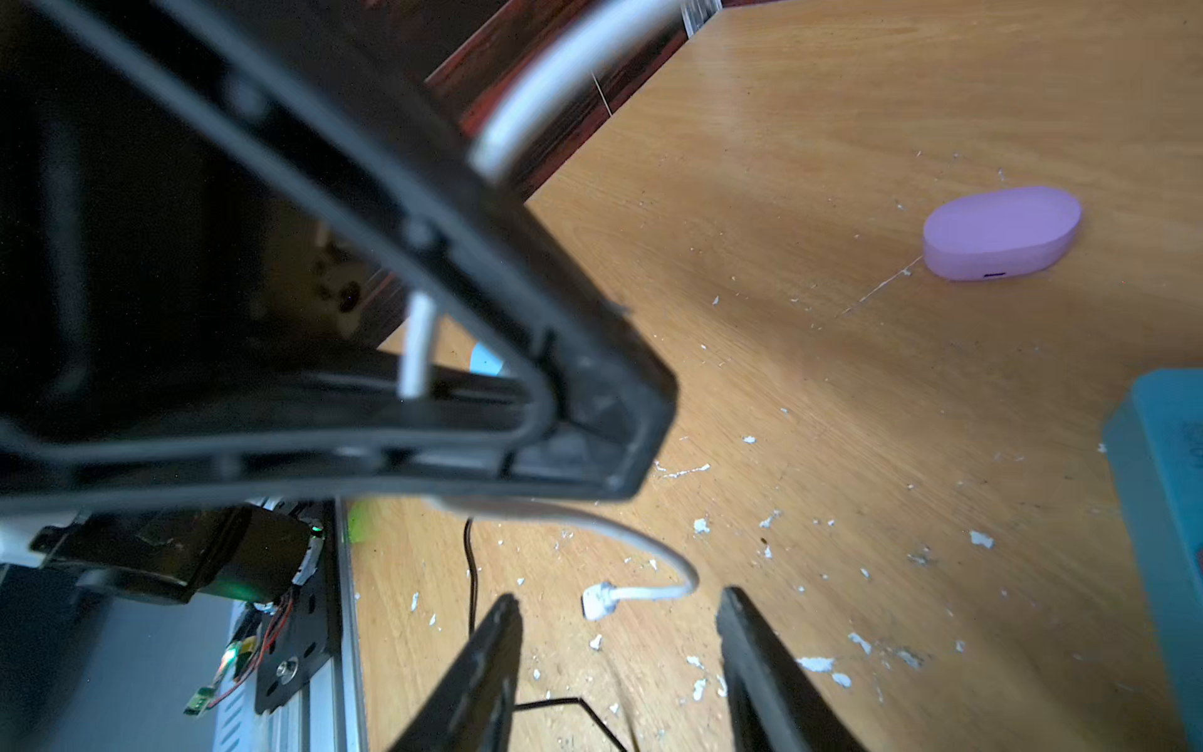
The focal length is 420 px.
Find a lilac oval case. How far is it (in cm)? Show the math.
Position in the image: (992, 236)
Endpoints: (996, 192), (1008, 276)
Span in pixels = sqrt((1008 - 996)^2 + (276 - 192)^2) = 85 px
Physical span: about 4.2 cm
Depth = focal length * physical span / span in pixels = 420 * 4.2 / 85 = 20.8 cm
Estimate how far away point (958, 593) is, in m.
0.164
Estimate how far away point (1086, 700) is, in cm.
13.7
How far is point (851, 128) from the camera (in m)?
0.332
